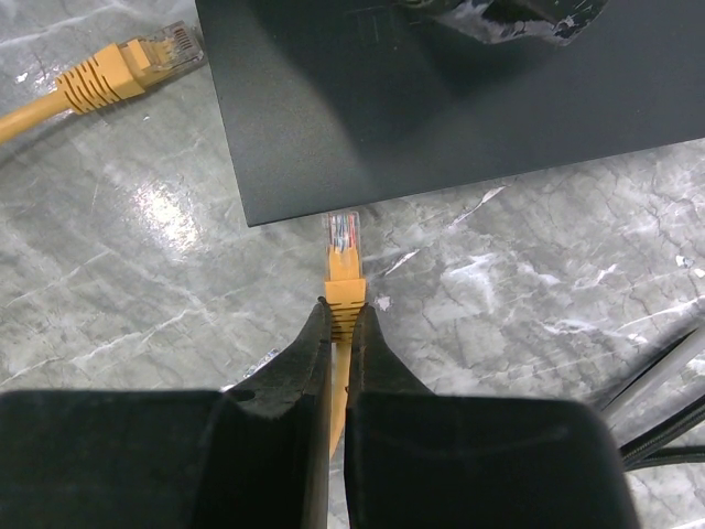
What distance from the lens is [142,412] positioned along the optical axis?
0.033 meters

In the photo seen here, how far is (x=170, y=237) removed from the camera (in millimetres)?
152

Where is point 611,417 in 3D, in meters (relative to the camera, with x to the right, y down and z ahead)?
(0.105, 0.064, 0.179)

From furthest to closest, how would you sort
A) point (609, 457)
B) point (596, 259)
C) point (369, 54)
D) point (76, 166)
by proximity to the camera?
1. point (596, 259)
2. point (76, 166)
3. point (369, 54)
4. point (609, 457)

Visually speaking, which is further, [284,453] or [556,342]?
[556,342]

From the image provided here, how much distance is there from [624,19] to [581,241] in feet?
0.249

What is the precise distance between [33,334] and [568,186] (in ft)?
0.667

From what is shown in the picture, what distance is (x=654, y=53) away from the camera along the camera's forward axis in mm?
132

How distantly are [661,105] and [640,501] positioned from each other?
0.555 feet

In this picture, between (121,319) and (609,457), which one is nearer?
(609,457)

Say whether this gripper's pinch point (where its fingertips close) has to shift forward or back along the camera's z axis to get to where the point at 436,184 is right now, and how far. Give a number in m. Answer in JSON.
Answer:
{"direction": "back", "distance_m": 0.018}

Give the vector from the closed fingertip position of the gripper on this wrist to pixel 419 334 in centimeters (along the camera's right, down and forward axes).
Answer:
(2.8, 0.9, 1.8)

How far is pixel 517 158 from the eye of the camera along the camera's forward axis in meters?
0.132

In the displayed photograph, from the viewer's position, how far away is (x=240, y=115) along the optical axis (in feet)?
0.402

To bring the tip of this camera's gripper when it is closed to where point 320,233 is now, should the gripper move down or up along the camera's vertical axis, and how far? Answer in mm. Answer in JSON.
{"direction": "up", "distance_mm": 29}

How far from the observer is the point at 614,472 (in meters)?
0.031

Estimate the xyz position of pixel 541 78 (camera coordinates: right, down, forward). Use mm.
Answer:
(54, -55, 128)

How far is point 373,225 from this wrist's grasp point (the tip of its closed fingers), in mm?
35

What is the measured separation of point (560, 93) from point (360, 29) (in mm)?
62

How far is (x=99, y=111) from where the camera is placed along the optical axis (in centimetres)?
14.3

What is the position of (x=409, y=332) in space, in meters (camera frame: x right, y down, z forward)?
(0.019, 0.027, 0.167)

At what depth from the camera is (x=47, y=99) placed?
5.14 inches

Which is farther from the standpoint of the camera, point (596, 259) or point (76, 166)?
point (596, 259)

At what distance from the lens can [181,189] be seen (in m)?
0.150

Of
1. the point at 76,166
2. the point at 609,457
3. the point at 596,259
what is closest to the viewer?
the point at 609,457

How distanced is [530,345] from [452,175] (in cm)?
8.3

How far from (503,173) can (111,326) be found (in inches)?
5.71
